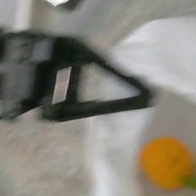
Question: From where this photo was taken, how far away is the orange fruit at pixel [168, 162]?
A. 41.8 cm
B. 28.4 cm
Answer: A

Question: For this image, determine the depth of the spot at pixel [162, 42].
A. 44.0 cm
B. 24.8 cm
Answer: B

Question: Checking: how far is the spot at pixel [74, 111] from my camera right now?
A. 25.7 cm
B. 49.7 cm
Answer: A

Question: Is the spot at pixel [174, 88] less than 57 cm from the camera?
A. No
B. Yes
Answer: B

Question: Work out how far the orange fruit at pixel [168, 162] is from the spot at pixel [27, 59].
A. 12.2 cm
B. 25.6 cm
C. 2.7 cm
D. 5.8 cm
Answer: B

Question: what is distance of the spot at pixel [154, 168] to the camera
A. 92.7 cm
B. 42.3 cm
C. 62.6 cm
Answer: B

